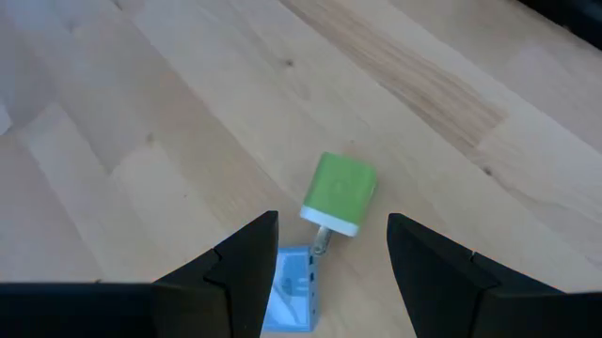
Query: Nearer to camera: point (312, 183), or point (59, 97)?
Result: Point (312, 183).
Query: Nearer to camera: the green charger at (340, 193), or point (255, 178)?
Result: The green charger at (340, 193).
Query: Nearer to camera: point (443, 118), or point (135, 165)?
Result: Point (443, 118).
Query: What's the camera's distance to point (436, 25)? No need to be exact. Write numbers in words.
Result: One hundred ninety-four millimetres.
Query: At what distance from the camera does point (552, 115) appear? No need to be exact. Write numbers in words.
Result: One hundred sixty-nine millimetres.
